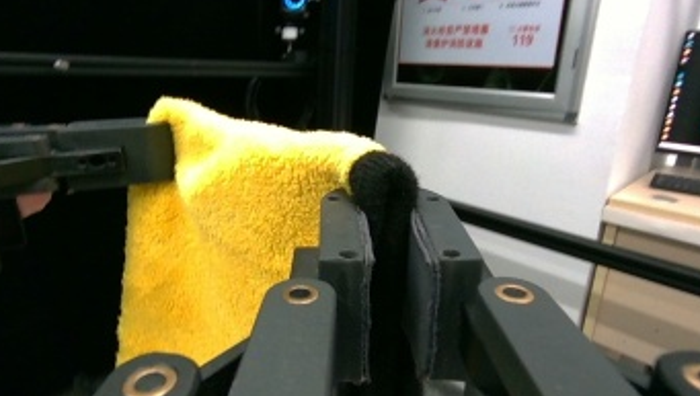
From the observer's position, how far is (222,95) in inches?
48.12

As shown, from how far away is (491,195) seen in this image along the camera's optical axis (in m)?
1.318

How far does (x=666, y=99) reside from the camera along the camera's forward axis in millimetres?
1325

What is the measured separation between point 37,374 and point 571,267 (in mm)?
1502

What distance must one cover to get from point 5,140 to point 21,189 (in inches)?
0.73

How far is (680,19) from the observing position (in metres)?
1.235

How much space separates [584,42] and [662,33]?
0.236 meters

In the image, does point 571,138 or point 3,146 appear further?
point 571,138

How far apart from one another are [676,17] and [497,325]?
1493 millimetres

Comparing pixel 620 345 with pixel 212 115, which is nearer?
pixel 212 115

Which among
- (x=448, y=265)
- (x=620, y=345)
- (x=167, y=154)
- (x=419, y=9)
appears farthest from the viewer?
(x=419, y=9)

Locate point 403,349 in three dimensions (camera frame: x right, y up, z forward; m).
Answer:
(0.011, -0.031, 0.093)

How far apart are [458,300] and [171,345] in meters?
0.158

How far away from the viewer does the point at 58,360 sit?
4.095ft

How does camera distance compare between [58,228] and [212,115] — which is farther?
[58,228]

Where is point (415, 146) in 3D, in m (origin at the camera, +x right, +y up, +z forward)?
(0.214, 0.169, 1.468)

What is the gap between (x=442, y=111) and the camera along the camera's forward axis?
138.0 cm

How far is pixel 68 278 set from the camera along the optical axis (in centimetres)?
119.2

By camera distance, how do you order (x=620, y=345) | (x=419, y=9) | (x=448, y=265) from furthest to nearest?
(x=419, y=9) → (x=620, y=345) → (x=448, y=265)

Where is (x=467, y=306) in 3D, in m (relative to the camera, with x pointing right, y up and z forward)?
(0.020, -0.019, 0.078)

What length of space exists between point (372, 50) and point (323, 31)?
15.0cm

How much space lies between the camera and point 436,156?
55.98 inches

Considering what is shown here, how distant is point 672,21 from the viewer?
1.168 meters
